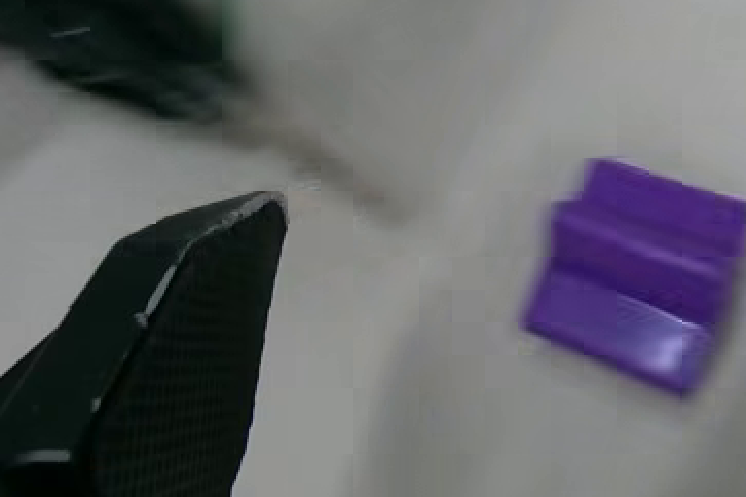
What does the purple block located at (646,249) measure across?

Around 1.1 in across.

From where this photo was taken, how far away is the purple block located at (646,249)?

About 4.8 in from the camera.

